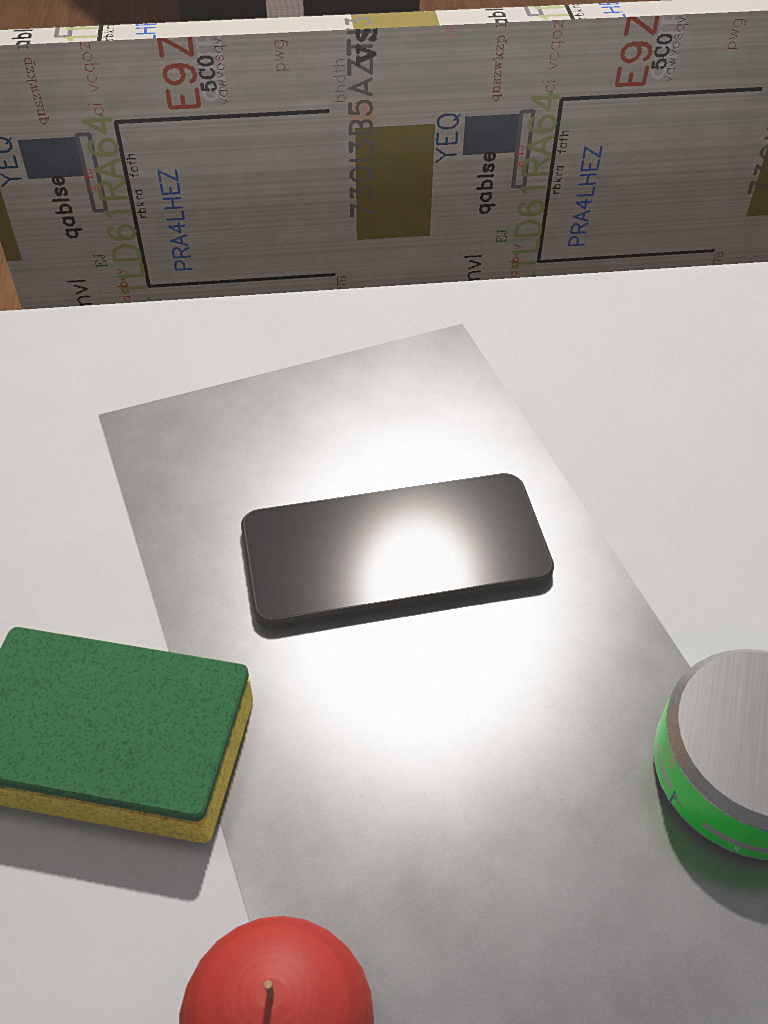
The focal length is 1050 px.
**Question:** What is the real-world size of the phone located at column 393, row 550 at its longest in cm? Number only.
**Answer:** 15.0

**Question:** How far away does the phone located at column 393, row 550 sit from the point where this was shot in cm? Number only.
**Answer:** 52.9

